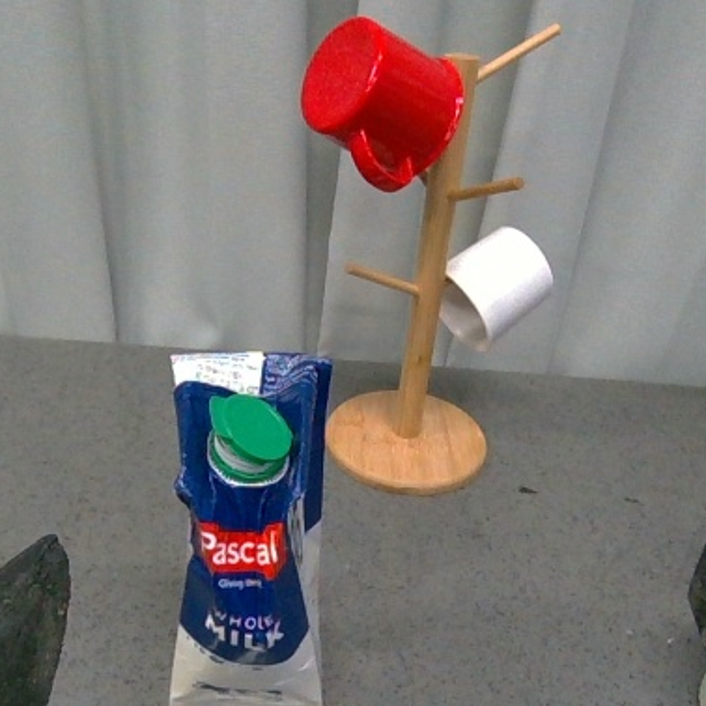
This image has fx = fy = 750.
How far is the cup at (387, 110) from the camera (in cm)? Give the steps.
Actual size ≈ 9.3 cm
Opposite edges: (306, 68), (447, 141)
Size in pixels = √((447 − 306)² + (141 − 68)²) = 159 px
Distance = focal length × actual size / size in pixels = 750 × 9.3 / 159 = 43.9 cm
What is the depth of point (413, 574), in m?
0.488
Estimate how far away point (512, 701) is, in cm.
41.0
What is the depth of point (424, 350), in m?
0.551
